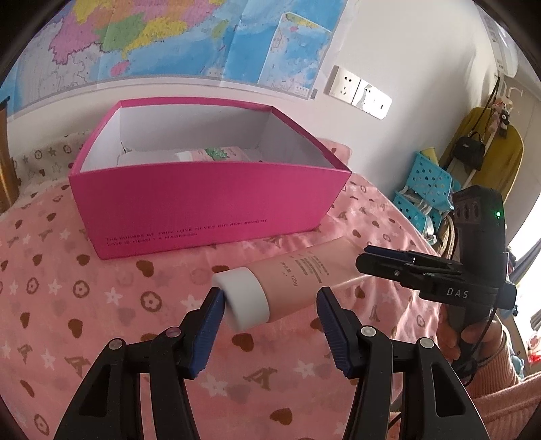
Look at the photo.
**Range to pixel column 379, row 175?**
About 71.6 cm.

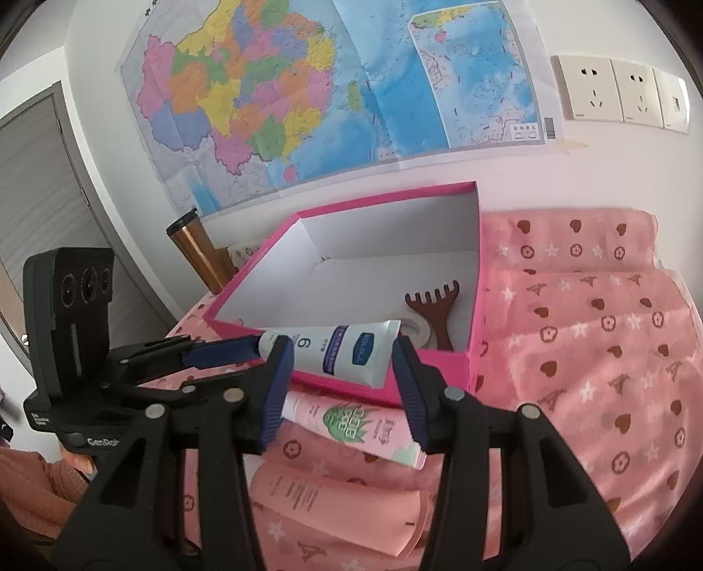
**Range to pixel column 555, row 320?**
About 21.9 cm.

